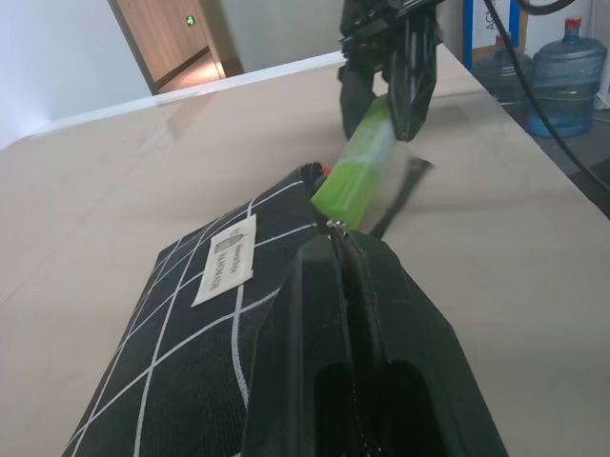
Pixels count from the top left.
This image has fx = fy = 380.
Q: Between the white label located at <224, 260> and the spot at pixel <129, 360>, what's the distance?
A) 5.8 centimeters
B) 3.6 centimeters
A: A
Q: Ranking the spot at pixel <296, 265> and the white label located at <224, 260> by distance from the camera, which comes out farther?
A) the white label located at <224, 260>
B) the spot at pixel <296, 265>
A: A
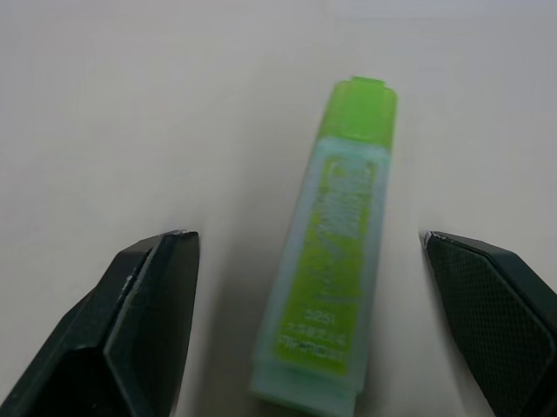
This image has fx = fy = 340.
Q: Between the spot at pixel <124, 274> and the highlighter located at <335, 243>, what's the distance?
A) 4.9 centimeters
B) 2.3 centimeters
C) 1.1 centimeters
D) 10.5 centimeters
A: A
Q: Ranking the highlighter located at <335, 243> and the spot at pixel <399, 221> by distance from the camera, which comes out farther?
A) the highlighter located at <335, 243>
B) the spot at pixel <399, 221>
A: B
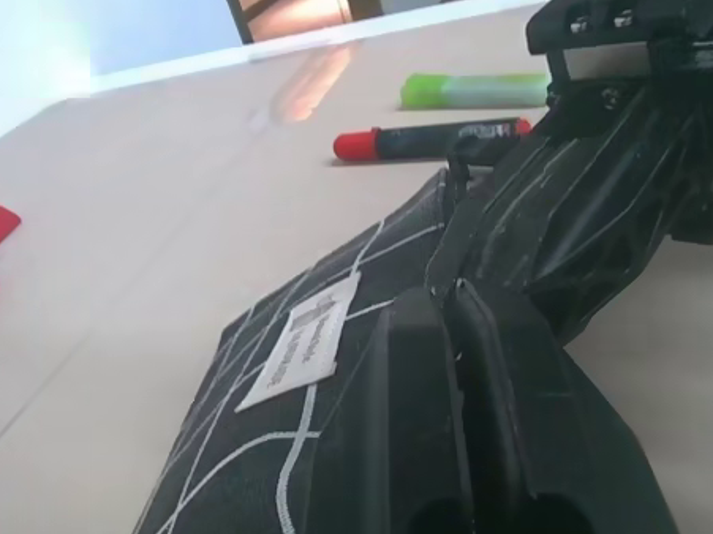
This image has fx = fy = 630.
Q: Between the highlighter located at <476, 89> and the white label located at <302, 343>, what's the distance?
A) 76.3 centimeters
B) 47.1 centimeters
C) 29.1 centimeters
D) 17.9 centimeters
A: C
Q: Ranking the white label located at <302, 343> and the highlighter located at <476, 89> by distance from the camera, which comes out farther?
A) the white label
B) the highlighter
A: B
